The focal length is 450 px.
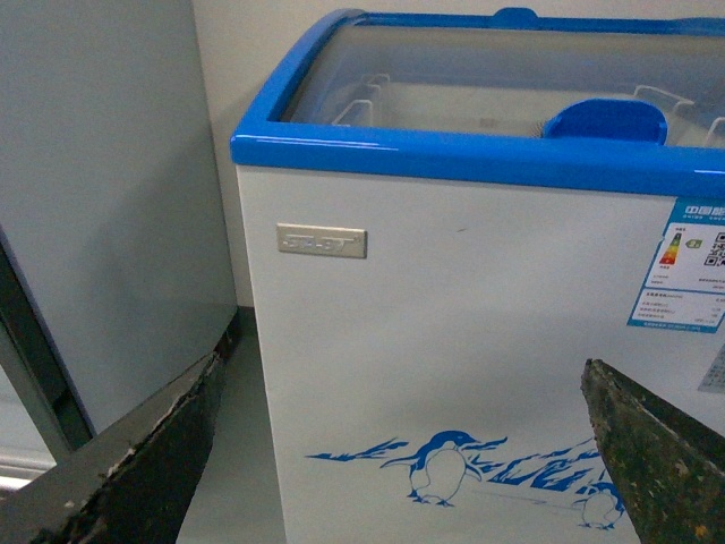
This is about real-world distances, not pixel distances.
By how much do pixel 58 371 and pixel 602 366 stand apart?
2.241 ft

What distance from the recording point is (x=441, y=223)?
1.082ft

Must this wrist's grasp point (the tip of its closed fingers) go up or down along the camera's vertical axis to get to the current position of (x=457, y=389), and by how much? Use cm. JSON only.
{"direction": "down", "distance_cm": 8.0}

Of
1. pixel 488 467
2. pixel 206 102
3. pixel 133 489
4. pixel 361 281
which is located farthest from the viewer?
pixel 206 102

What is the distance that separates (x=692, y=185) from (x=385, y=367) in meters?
0.267

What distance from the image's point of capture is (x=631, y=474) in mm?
86

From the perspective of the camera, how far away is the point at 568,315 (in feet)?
1.160

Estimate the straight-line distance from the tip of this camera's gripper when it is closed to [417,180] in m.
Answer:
0.234

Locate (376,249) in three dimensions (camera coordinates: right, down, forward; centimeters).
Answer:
(1.1, -2.2, 34.9)

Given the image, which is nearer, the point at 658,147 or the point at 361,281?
the point at 658,147

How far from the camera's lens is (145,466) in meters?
0.070

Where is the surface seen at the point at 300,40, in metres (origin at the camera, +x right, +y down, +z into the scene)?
(-0.065, -0.255, 0.481)

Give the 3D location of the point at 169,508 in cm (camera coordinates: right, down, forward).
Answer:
(-3.4, 4.1, 7.9)

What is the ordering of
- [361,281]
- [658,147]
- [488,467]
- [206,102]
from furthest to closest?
1. [206,102]
2. [488,467]
3. [361,281]
4. [658,147]

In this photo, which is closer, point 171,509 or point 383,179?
point 171,509

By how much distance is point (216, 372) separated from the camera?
96mm

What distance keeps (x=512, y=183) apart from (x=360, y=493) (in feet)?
1.282

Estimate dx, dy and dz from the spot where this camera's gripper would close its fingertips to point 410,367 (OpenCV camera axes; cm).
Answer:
(3.5, 5.9, 30.3)

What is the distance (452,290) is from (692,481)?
28.7 cm

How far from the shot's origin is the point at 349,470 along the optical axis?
498 millimetres

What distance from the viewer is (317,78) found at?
16.79 inches

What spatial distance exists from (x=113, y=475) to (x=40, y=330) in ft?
2.025

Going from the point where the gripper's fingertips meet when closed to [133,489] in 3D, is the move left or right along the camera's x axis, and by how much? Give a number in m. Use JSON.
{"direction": "left", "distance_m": 0.043}

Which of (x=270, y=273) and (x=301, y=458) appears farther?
(x=301, y=458)

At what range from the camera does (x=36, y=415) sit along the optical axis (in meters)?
0.596

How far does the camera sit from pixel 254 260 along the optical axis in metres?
0.371

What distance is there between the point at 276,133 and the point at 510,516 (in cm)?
46.5
